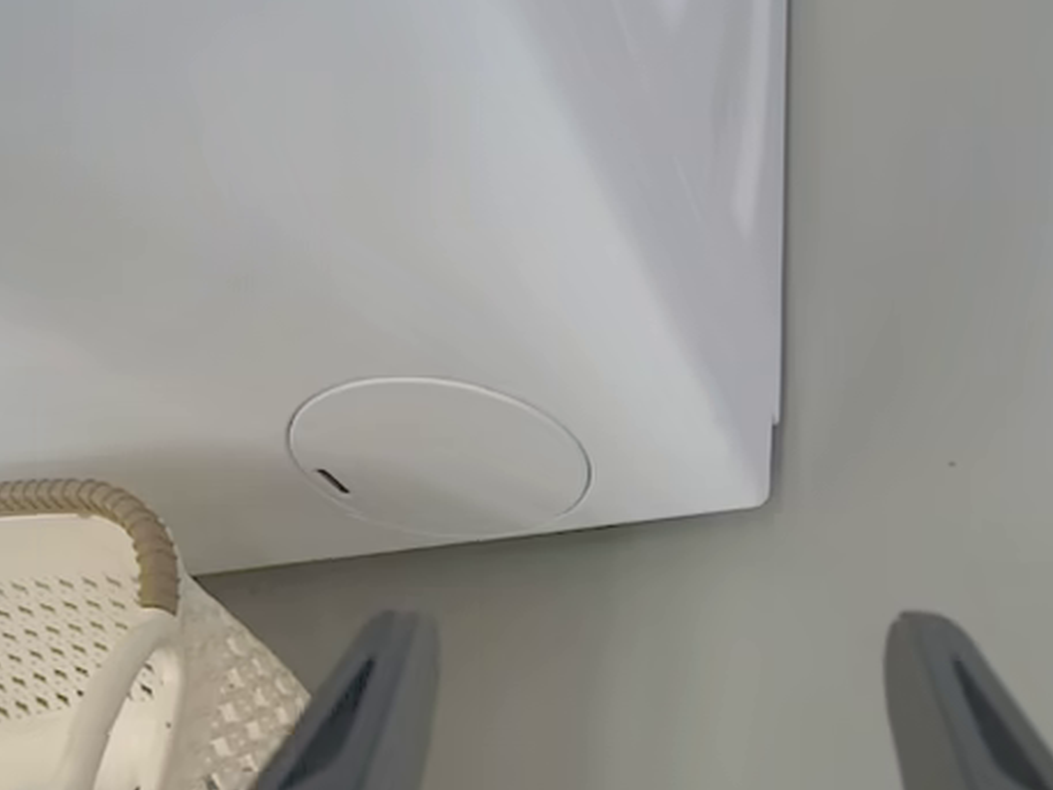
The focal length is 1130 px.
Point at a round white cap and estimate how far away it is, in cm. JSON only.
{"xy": [436, 452], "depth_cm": 38.7}
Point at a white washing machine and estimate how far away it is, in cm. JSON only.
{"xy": [305, 93], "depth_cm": 25.4}
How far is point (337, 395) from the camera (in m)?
0.36
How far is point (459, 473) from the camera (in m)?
0.40
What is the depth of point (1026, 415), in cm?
40.1
